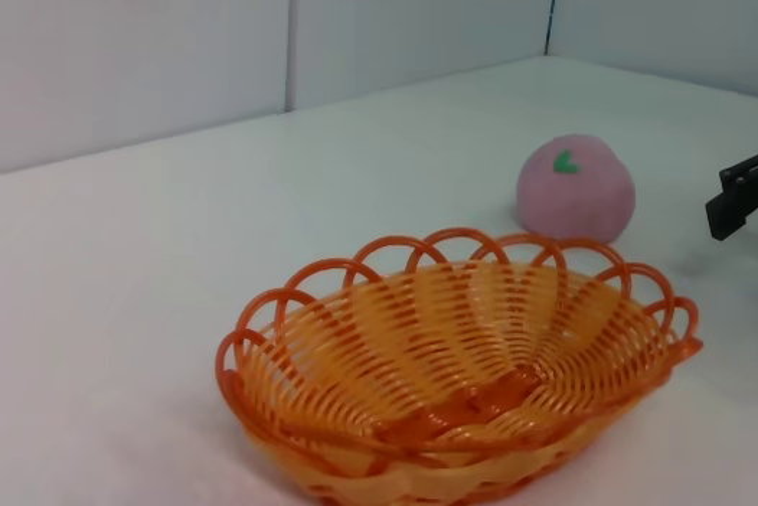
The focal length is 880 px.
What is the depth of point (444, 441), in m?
0.29
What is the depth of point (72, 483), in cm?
26.0
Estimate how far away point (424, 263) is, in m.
0.42
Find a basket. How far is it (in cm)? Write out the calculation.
Location: (443, 382)
Endpoints: (223, 396), (695, 337)
Apparent size = √((695 - 223)² + (396 - 337)²) = 476 px
True size ≈ 15.7 cm
Depth = focal length × true size / apparent size = 880 × 15.7 / 476 = 29.0 cm
